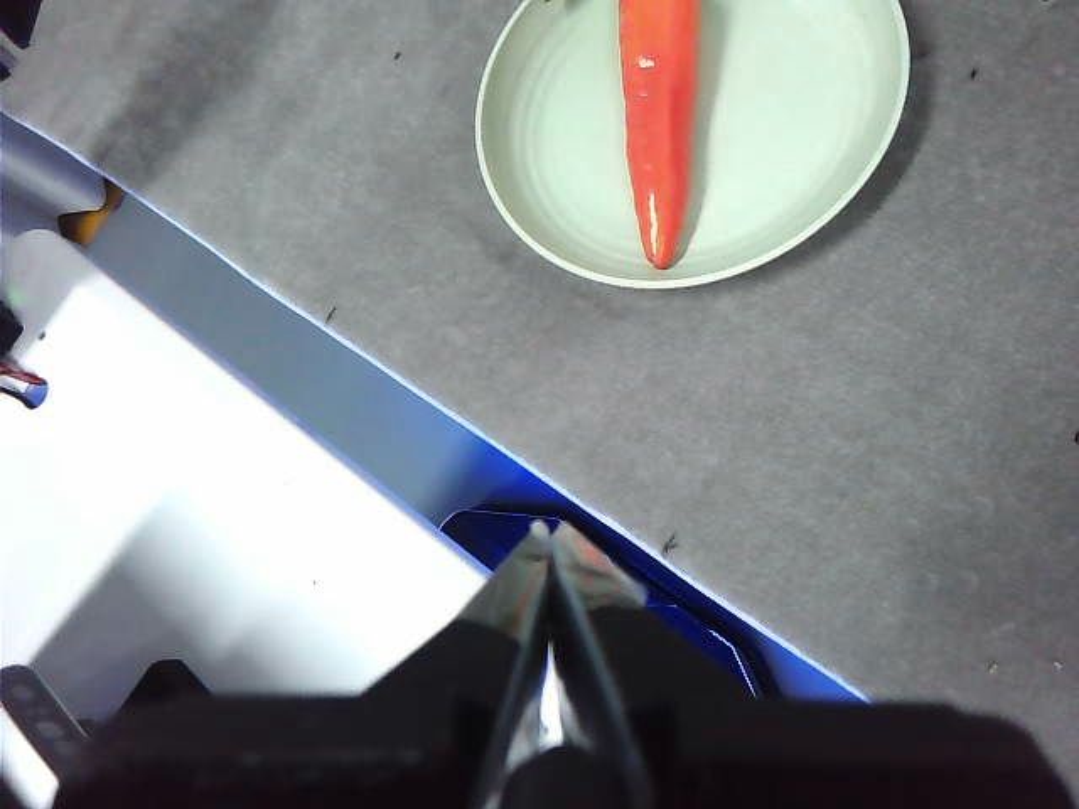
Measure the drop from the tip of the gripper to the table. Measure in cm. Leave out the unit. 20.4
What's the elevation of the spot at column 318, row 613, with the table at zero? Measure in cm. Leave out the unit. 0.0
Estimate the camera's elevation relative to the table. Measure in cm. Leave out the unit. 33.4
